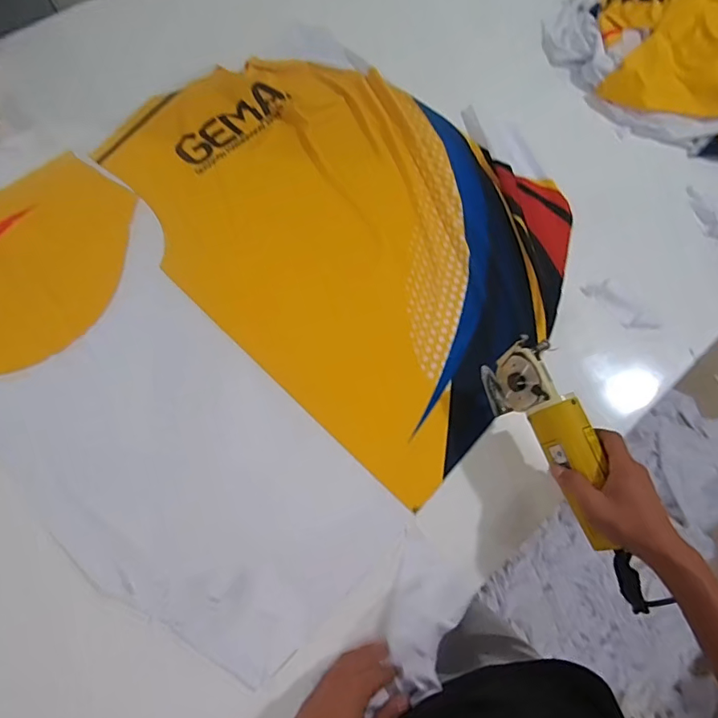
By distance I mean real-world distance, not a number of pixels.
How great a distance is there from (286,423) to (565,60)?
2.885 feet

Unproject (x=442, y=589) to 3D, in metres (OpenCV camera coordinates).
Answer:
(0.099, 0.272, 0.561)

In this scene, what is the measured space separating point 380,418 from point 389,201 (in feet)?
1.200

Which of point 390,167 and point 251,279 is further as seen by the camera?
point 390,167

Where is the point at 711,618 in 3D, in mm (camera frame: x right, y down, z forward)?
(312, 229, 421)

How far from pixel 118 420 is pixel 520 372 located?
1.625 ft

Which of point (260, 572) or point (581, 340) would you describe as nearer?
point (260, 572)

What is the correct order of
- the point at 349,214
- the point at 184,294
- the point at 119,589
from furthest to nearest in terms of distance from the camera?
the point at 349,214 > the point at 184,294 > the point at 119,589

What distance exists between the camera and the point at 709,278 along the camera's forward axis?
780 millimetres

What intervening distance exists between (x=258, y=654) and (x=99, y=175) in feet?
2.454

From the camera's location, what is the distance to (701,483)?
1.453m

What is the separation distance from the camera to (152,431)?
0.583 m

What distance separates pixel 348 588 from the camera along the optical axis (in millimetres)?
558

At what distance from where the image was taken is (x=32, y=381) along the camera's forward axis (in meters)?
0.626

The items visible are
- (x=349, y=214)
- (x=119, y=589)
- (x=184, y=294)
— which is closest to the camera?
(x=119, y=589)

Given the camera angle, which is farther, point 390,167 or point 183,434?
point 390,167

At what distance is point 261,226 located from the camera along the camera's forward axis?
0.756 meters

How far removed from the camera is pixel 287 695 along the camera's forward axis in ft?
1.722

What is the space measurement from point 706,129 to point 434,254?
555 millimetres

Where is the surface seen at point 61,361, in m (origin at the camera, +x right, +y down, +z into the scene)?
(-0.407, 0.004, 0.652)

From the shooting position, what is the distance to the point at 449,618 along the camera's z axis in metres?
0.549

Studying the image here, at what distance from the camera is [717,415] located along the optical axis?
157.9cm

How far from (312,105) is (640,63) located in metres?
0.588
